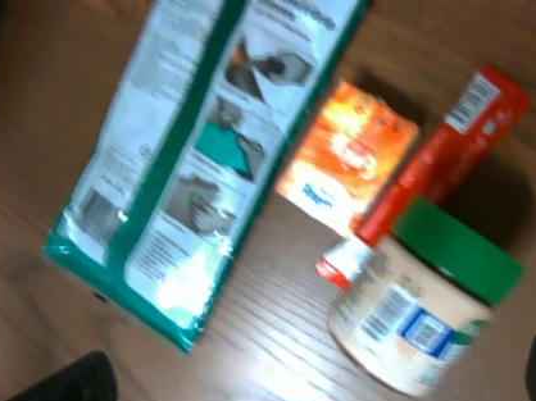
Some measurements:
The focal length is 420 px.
**Question:** If this camera image were flipped horizontally once, which side of the pale green packet seen at (234,59) would the jar be on: left or right?
**Answer:** Left

**Question:** To place a caption next to the jar inside the gap between the jar and the gripper, should it sit to the left or right of the jar?
**Answer:** Left

**Question:** If I push the small orange packet seen at (354,149) from its right side, will it move away from the centre or toward the centre of the photo?
**Answer:** Toward the centre

**Question:** If the small orange packet seen at (354,149) is dragged toward the pale green packet seen at (234,59), which side of the small orange packet seen at (354,149) trails, left or right?
**Answer:** Right

